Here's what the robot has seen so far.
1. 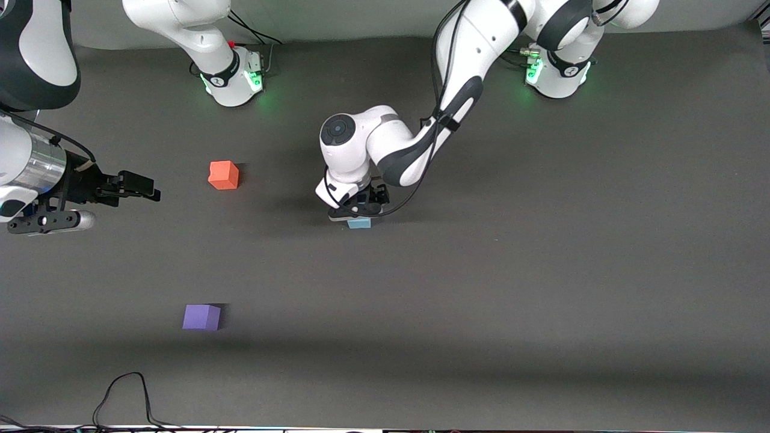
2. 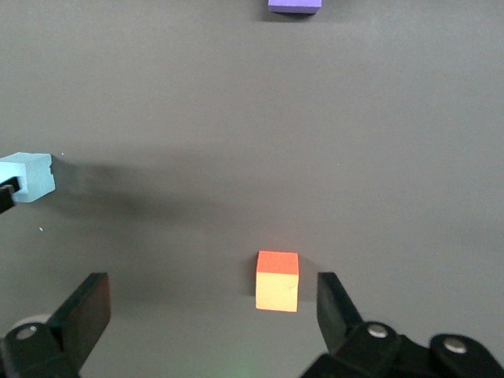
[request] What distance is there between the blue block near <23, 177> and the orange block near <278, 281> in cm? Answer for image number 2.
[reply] 40.5
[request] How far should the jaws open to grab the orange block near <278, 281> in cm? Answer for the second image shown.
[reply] 6.2
